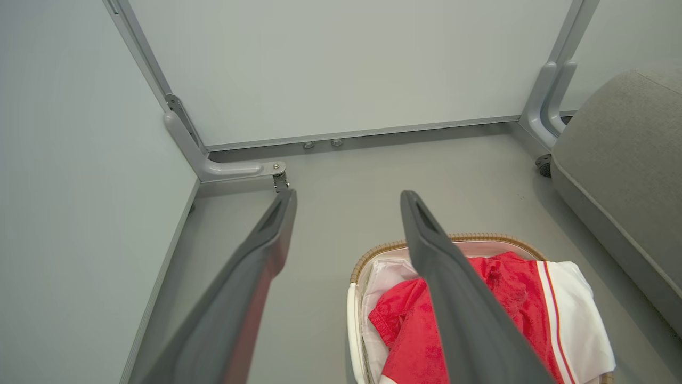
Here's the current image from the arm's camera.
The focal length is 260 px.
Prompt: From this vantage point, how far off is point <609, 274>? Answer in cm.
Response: Estimated at 49.7 centimetres.

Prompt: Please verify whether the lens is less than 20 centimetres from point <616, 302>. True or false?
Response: False

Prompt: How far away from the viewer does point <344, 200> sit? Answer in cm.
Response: About 66.9 centimetres.

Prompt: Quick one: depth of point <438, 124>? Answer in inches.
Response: The camera is 30.0 inches from point <438, 124>.

